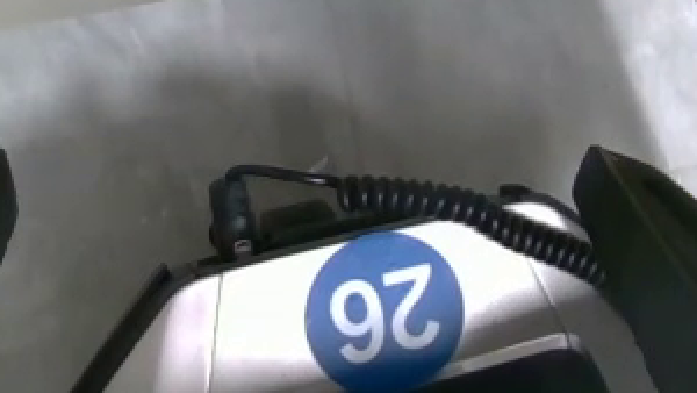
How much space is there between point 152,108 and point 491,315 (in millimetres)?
323

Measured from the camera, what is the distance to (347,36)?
2.202ft

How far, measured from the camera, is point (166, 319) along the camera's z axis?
16.62 inches

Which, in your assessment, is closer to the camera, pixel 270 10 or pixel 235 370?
pixel 235 370

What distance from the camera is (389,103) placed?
0.689 meters

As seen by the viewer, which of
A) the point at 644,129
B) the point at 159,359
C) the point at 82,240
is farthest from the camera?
the point at 644,129

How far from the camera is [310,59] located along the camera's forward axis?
0.662 m

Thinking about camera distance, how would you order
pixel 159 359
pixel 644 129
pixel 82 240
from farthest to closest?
pixel 644 129, pixel 82 240, pixel 159 359

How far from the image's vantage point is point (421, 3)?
0.691m

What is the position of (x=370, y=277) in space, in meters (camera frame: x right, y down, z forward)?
(0.012, 0.048, 0.451)

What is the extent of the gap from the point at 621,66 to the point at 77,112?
50.5 centimetres

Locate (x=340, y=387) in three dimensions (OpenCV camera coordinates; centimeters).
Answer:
(-0.6, 11.2, 44.9)

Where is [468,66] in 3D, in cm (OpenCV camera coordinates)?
(10.5, -11.7, 71.1)

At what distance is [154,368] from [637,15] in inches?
22.68

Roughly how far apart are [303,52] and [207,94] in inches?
3.56

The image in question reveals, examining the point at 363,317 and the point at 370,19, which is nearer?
the point at 363,317

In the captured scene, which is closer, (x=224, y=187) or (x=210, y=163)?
(x=224, y=187)

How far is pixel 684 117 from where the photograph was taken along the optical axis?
2.594 ft

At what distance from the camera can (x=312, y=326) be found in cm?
44.2

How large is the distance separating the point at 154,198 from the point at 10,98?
142 mm

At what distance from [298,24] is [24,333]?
34.9cm

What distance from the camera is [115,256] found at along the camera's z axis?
0.624 metres

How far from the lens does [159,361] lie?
1.381ft
